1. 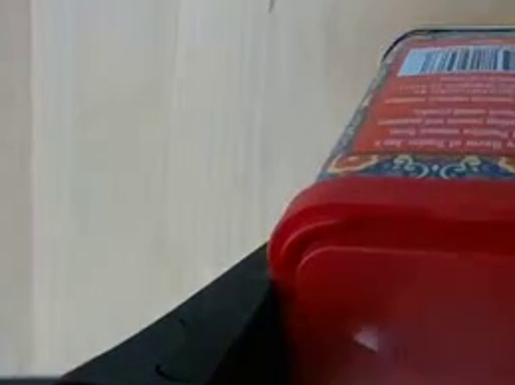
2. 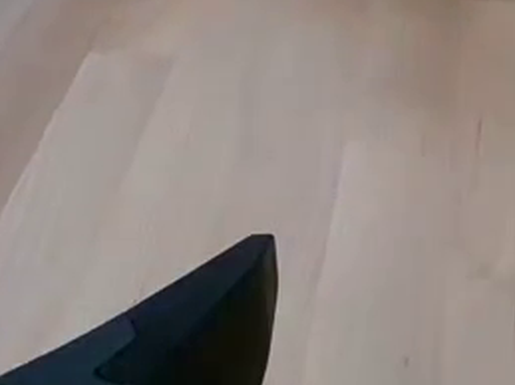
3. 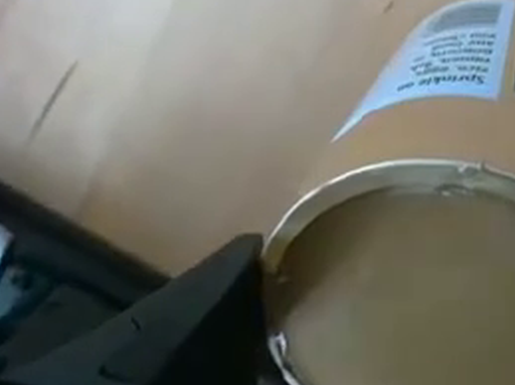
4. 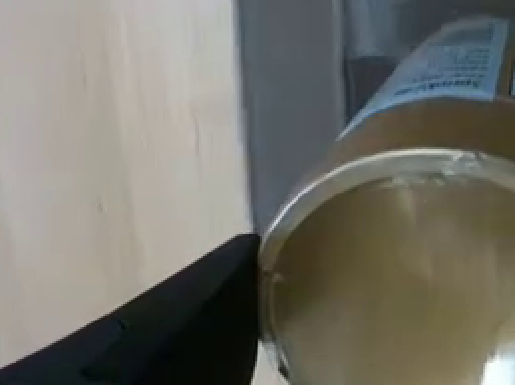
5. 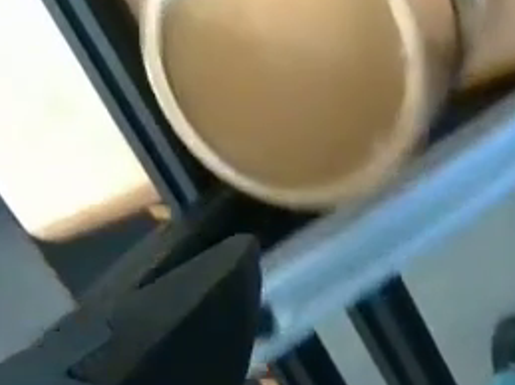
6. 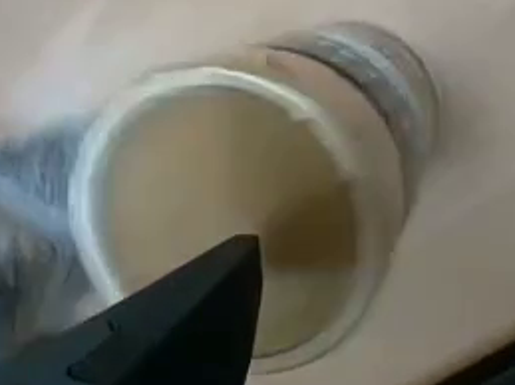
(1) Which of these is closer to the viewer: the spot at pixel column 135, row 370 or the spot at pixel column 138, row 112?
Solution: the spot at pixel column 135, row 370
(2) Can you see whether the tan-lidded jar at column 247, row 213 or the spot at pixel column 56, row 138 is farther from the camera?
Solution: the spot at pixel column 56, row 138
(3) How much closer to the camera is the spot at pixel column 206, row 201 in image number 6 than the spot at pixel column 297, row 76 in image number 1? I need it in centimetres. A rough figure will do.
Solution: 6cm
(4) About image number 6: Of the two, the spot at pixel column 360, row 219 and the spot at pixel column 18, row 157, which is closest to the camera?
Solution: the spot at pixel column 360, row 219
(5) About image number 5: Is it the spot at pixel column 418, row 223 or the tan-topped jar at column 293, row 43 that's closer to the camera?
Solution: the tan-topped jar at column 293, row 43
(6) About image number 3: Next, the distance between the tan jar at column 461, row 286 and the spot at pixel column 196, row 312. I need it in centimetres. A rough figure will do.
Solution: 4cm
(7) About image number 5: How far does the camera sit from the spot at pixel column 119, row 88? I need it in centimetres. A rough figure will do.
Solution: 27cm
